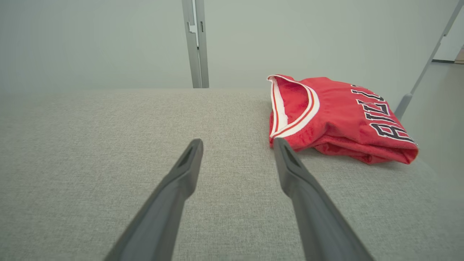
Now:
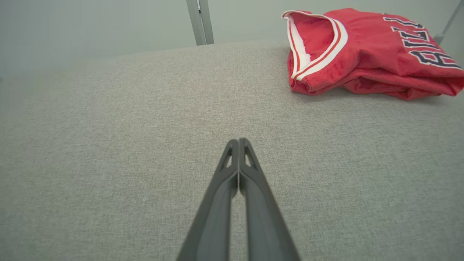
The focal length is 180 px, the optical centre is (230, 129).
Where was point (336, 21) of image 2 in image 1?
[311, 90]
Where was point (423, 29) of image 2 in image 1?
[384, 102]
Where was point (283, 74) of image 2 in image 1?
[264, 129]
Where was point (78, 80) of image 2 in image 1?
[74, 111]
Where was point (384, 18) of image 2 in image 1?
[352, 90]
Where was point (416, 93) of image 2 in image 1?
[376, 159]
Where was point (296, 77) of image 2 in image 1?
[274, 137]
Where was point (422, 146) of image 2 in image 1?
[378, 210]
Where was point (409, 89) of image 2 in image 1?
[370, 155]
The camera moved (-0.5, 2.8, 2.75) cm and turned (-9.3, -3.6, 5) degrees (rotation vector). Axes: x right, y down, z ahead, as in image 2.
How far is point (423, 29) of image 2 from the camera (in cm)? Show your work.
In image 1: (384, 102)
Lens distortion: too large to triangulate
Estimated depth ~ 23.8 cm
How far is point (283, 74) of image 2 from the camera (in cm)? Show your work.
In image 1: (264, 129)
Lens distortion: small
Without the rotation = (264, 129) rotated by (9.3, 3.6, -5) degrees = (275, 96)
Disparity in y = 96 - 74 = 22 px
Pixels from centre = 96 - 129 = -33 px
Depth = (focal length * move down - pixels from centre * move ahead) / disparity = (180 * 2.8 - (-33) * 2.75) / 22 = (504 - (-90.75)) / 22 = 594.75 / 22 = 27.0 cm
